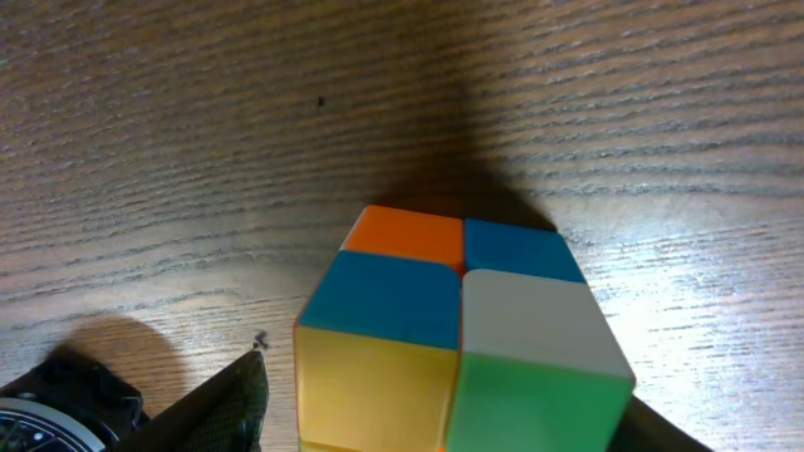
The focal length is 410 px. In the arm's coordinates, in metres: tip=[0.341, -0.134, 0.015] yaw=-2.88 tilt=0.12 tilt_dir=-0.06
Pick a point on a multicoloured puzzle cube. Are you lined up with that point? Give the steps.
Multicoloured puzzle cube: pixel (461, 359)
Going straight down, the gripper lands at: (408, 310)
Gap right in the image: about 0.013 m
Gap up in the image: about 0.025 m (as if seen from straight overhead; perspective puts the point's pixel below the landing spot)
Image right, in the arm's axes = (cos(yaw), sin(yaw)) = (cos(-2.88), sin(-2.88)) = (-0.966, -0.259)
Image up, in the arm's axes = (-sin(yaw), cos(yaw)) = (0.259, -0.966)
Move = gap right * image right + gap up * image up = 0.013 * (-0.966, -0.259) + 0.025 * (0.259, -0.966) = (-0.006, -0.028) m
Goal = tip + move = (0.341, -0.134) + (-0.006, -0.028) = (0.335, -0.162) m
Distance to move = sqrt((-0.006)^2 + (-0.028)^2) = 0.029 m
Lined up (within 0.02 m)? 0.029 >= 0.02, so no
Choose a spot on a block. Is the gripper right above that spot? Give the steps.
Block: pixel (395, 232)
Going straight down, the gripper lands at: (408, 310)
Gap right in the image: about -0.002 m
Gap up in the image: about 0.031 m
Image right, in the arm's axes = (cos(yaw), sin(yaw)) = (cos(-2.88), sin(-2.88)) = (-0.966, -0.259)
Image up, in the arm's axes = (-sin(yaw), cos(yaw)) = (0.259, -0.966)
Move = gap right * image right + gap up * image up = -0.002 * (-0.966, -0.259) + 0.031 * (0.259, -0.966) = (0.010, -0.029) m
Goal = tip + move = (0.341, -0.134) + (0.010, -0.029) = (0.351, -0.163) m
Distance to move = sqrt(0.010^2 + (-0.029)^2) = 0.031 m
Lined up (within 0.02 m)? 0.031 >= 0.02, so no
